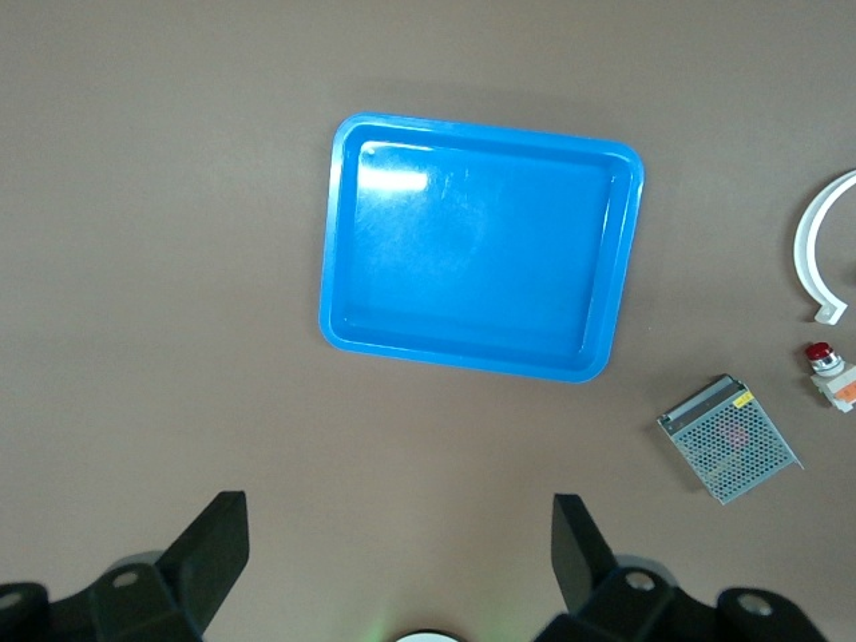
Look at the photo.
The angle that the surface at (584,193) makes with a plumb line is 89°.
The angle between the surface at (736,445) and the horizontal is 6°.
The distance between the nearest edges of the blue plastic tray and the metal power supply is 10.1 cm.
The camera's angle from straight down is 12°.
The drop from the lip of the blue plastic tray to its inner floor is 2.9 cm.
